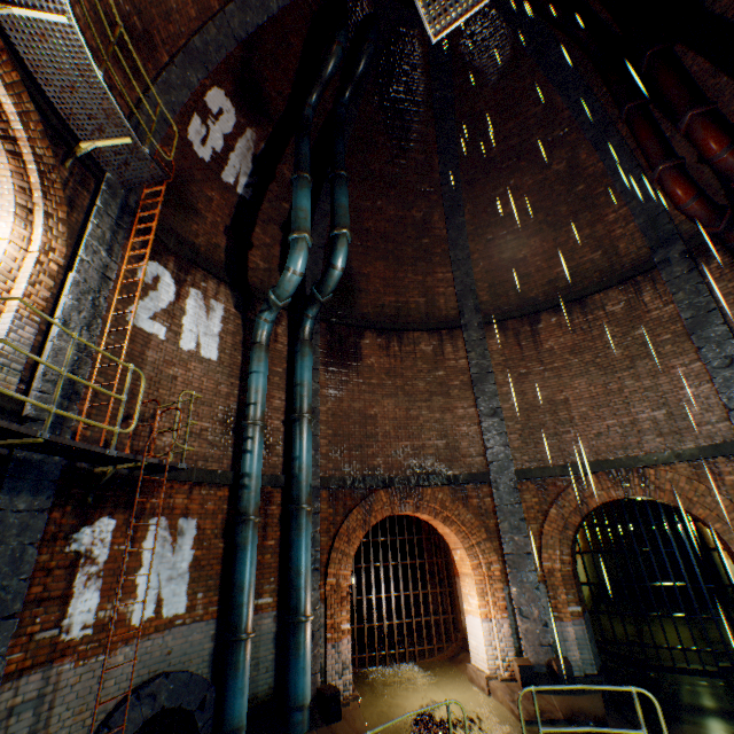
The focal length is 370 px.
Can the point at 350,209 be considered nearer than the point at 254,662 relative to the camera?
No

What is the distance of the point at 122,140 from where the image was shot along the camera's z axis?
6172 millimetres

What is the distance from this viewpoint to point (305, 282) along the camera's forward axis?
11367mm

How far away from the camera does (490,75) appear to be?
11531 millimetres

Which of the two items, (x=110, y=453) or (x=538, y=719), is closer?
(x=110, y=453)

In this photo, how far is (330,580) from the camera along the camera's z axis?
27.9 feet

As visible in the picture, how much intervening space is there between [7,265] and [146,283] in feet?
8.27

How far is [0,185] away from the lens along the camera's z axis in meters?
5.11

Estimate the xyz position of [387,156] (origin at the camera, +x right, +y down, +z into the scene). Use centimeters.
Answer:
(69, -724, 1262)

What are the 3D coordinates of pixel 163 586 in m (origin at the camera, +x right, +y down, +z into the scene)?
(-3.56, 3.84, 6.41)

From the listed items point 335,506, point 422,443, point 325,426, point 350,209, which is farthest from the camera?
point 350,209

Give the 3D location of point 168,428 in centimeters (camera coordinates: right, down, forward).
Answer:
(-369, 114, 680)

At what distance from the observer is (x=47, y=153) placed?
5547 mm

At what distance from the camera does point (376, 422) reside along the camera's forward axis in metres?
10.8

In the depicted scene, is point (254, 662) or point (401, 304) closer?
point (254, 662)

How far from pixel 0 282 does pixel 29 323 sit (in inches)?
23.6

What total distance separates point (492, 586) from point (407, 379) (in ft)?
19.5

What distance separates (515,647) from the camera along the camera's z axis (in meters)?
8.74

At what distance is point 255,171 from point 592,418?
11751 millimetres

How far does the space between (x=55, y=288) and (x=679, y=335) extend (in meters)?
13.1

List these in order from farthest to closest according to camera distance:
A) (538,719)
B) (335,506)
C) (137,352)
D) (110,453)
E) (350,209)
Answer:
(350,209) > (335,506) > (137,352) > (538,719) > (110,453)

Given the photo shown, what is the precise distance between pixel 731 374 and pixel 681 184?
4.28m

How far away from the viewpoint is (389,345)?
39.4 feet
